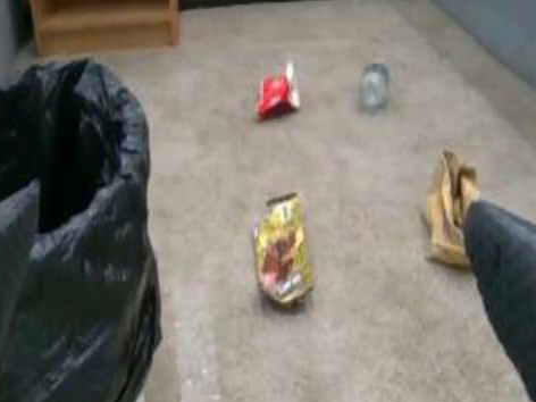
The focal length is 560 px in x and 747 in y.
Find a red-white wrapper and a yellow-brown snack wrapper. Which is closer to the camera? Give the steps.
Red-white wrapper: pixel (275, 92), depth ≈ 115.5 cm
Yellow-brown snack wrapper: pixel (282, 252), depth ≈ 78.3 cm
Compare the depths: 78.3 < 115.5
Answer: yellow-brown snack wrapper
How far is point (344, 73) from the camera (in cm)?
133.1
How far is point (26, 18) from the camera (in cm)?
163.4
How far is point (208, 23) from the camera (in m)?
1.71
